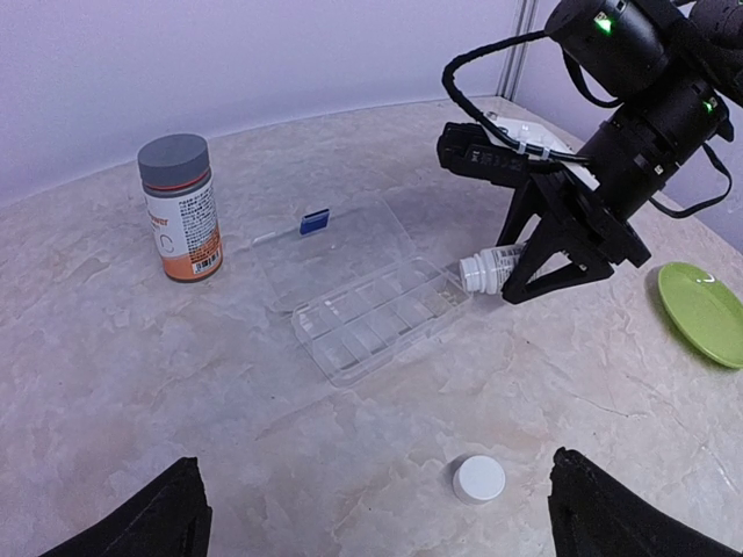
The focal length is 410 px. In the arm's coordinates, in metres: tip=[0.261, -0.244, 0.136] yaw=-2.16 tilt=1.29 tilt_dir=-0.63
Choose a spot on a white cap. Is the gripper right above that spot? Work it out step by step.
White cap: pixel (481, 476)
Where the gripper would land: below the picture
Gap right in the picture ≈ 0.074 m
Gap up in the picture ≈ 0.044 m
Picture right, in the arm's axes = (cos(yaw), sin(yaw)) = (cos(-2.16), sin(-2.16)) = (-0.556, -0.831)
Picture up, in the arm's axes = (-sin(yaw), cos(yaw)) = (0.831, -0.556)
Move = gap right · picture right + gap up · picture up = 0.074 · (-0.556, -0.831) + 0.044 · (0.831, -0.556) = (-0.005, -0.086) m
Target = tip + move = (0.261, -0.244) + (-0.005, -0.086) = (0.256, -0.330) m
Distance to move = √((-0.005)² + (-0.086)²) = 0.086 m
Lined up (within 0.02 m)? 0.086 ≥ 0.02, so no
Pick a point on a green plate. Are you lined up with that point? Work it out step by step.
Green plate: pixel (702, 306)
Where the gripper would land: below the picture
Gap right in the picture ≈ 0.380 m
Gap up in the picture ≈ 0.198 m
Picture right, in the arm's axes = (cos(yaw), sin(yaw)) = (cos(-2.16), sin(-2.16)) = (-0.556, -0.831)
Picture up, in the arm's axes = (-sin(yaw), cos(yaw)) = (0.831, -0.556)
Move = gap right · picture right + gap up · picture up = 0.380 · (-0.556, -0.831) + 0.198 · (0.831, -0.556) = (-0.047, -0.426) m
Target = tip + move = (0.261, -0.244) + (-0.047, -0.426) = (0.214, -0.670) m
Distance to move = √((-0.047)² + (-0.426)²) = 0.429 m
Lined up (within 0.02 m)? 0.429 ≥ 0.02, so no
